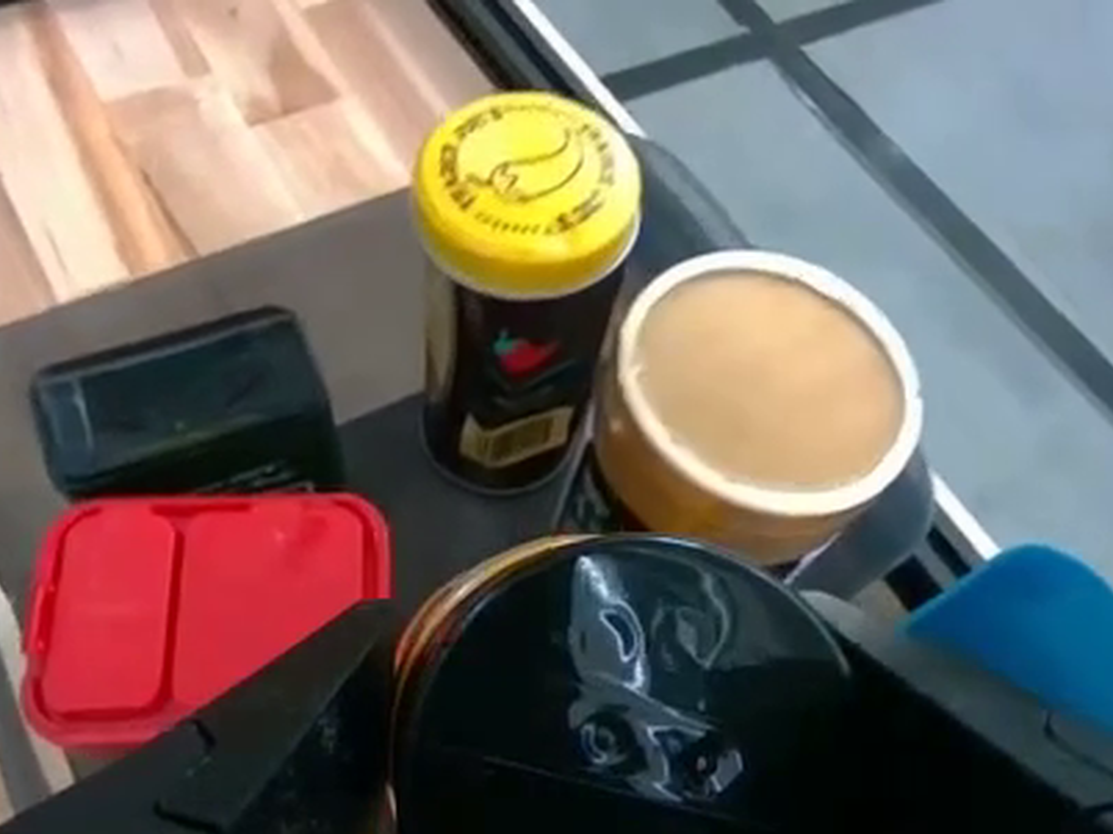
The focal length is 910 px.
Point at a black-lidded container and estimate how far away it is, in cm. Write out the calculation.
Location: (184, 403)
Edges: (42, 454), (326, 391)
Size in the image = sqrt((326 - 42)**2 + (454 - 391)**2) = 291 px
True size ~ 5.7 cm
Distance = focal length * true size / size in the image = 910 * 5.7 / 291 = 17.8 cm
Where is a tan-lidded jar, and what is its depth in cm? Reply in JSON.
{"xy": [757, 403], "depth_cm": 16.6}
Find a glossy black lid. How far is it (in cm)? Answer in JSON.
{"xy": [627, 727], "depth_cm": 8.4}
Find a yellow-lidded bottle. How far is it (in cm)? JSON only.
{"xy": [524, 256], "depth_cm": 18.3}
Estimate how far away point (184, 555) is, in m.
0.172
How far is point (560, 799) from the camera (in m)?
0.082
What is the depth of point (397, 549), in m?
0.265
